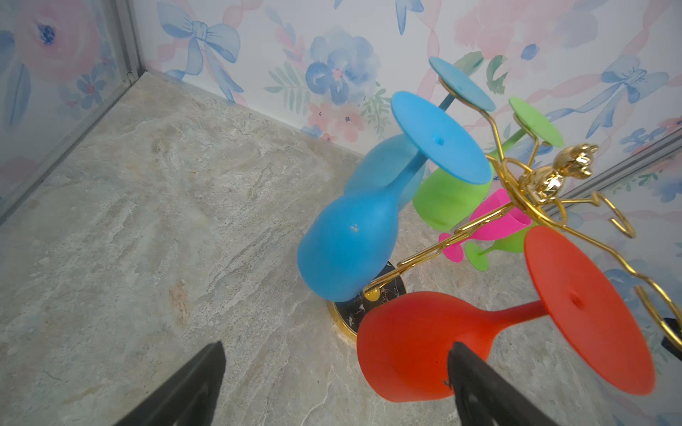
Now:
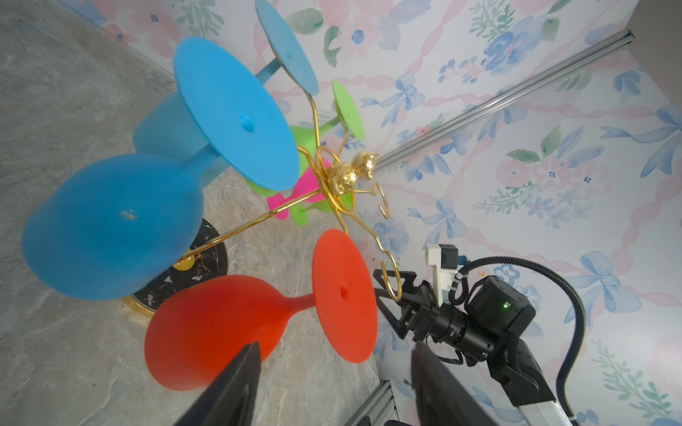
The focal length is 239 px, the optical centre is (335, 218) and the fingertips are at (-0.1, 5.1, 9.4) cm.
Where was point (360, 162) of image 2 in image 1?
[566, 159]
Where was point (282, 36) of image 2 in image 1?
[453, 75]
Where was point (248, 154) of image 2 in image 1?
[444, 156]
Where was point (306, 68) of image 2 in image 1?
[480, 93]
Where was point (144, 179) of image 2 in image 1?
[362, 202]
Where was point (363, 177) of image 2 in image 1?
[575, 176]
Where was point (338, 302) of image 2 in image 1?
[572, 311]
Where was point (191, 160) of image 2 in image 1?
[393, 183]
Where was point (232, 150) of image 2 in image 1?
[436, 155]
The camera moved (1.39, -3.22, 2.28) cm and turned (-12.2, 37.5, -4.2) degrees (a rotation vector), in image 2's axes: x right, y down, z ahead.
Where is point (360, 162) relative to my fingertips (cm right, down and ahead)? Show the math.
Match in image 1: (566, 159)
Lens distortion: small
With the camera's turn undone = (566, 159) rotated by (12.2, -37.5, 4.2) degrees = (372, 135)
Shift in y = 135 - 162 = -27 px
Pixels from centre = 135 - 218 = -83 px
Depth = (focal length * move down - pixels from centre * move ahead) / shift = (239 * (-3.22) - (-83) * 2.28) / (-27) = (-769.58 - (-189.24)) / (-27) = -580.34 / (-27) = 21.5 cm
Right of the camera ~ 2.2 cm
Down from the camera ~ -4.8 cm
Offset = (right, down, depth) - fingertips = (2.2, -4.8, 21.5) - (-0.1, 5.1, 9.4) = (2.3, -9.9, 12.1) cm
Would closing now pinch that exact spot? no
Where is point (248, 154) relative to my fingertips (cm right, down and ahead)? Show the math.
Match in image 1: (444, 156)
Lens distortion: small
With the camera's turn undone = (444, 156) rotated by (12.2, -37.5, 4.2) degrees = (287, 106)
Shift in y = 106 - 154 = -48 px
Pixels from centre = 106 - 218 = -112 px
Depth = (focal length * move down - pixels from centre * move ahead) / shift = (239 * (-3.22) - (-112) * 2.28) / (-48) = (-769.58 - (-255.36)) / (-48) = -514.22 / (-48) = 10.7 cm
Right of the camera ~ -3.9 cm
Down from the camera ~ -2.7 cm
Offset = (right, down, depth) - fingertips = (-3.9, -2.7, 10.7) - (-0.1, 5.1, 9.4) = (-3.8, -7.8, 1.3) cm
Would closing now pinch that exact spot? no
